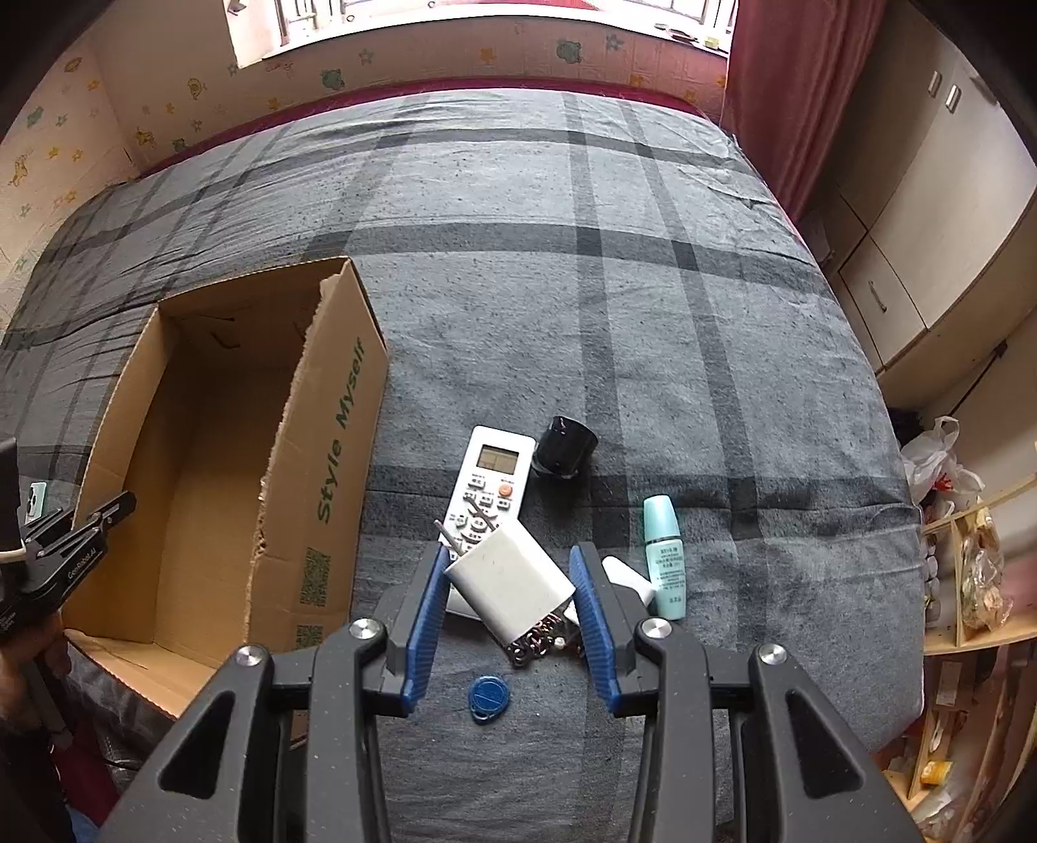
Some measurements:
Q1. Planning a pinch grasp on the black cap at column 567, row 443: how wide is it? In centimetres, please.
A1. About 3.4 centimetres across.

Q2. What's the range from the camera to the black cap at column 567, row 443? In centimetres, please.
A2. Looks like 26.7 centimetres.

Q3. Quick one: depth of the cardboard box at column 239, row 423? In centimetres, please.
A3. Depth: 30.4 centimetres.

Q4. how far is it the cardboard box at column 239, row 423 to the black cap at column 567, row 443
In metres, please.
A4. My estimate is 0.290 metres.

